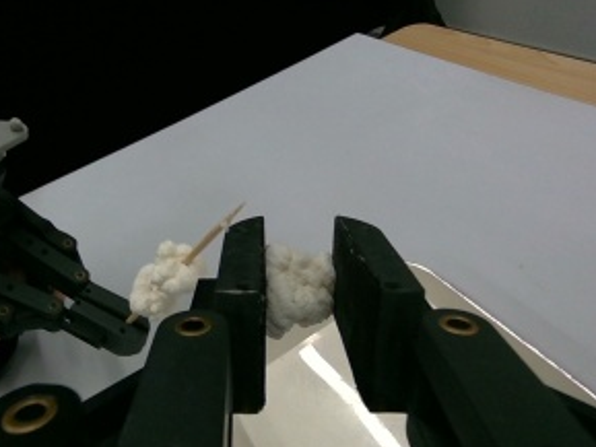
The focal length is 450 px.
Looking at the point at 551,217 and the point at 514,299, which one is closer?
the point at 514,299

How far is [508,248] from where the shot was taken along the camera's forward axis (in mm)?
287

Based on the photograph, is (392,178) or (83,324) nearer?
(83,324)

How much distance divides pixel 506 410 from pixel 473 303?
21.4 cm

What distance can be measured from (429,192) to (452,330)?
0.919 ft

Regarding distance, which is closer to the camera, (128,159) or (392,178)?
(392,178)

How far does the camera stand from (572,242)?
281mm

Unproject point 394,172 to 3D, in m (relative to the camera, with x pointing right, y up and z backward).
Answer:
(0.076, 0.041, -0.364)

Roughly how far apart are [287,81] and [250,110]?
67 mm

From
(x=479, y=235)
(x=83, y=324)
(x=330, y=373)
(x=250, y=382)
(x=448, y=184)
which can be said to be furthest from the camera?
(x=448, y=184)

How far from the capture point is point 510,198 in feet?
1.04

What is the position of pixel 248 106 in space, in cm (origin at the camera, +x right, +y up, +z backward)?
(-5.6, 13.2, -50.0)

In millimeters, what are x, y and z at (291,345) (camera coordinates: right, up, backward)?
(-4, -71, -262)

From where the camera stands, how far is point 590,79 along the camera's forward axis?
0.43 metres

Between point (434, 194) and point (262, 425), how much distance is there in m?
0.20

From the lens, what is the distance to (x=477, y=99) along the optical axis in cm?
41.6

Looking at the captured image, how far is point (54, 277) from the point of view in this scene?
0.726ft

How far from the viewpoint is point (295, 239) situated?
327 millimetres

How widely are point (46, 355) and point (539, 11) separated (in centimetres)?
141.7

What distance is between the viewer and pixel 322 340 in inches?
10.21

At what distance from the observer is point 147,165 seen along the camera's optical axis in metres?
0.45

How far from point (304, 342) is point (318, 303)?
0.586 ft

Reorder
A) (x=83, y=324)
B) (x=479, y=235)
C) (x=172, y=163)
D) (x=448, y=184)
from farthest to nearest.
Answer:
(x=172, y=163), (x=448, y=184), (x=479, y=235), (x=83, y=324)
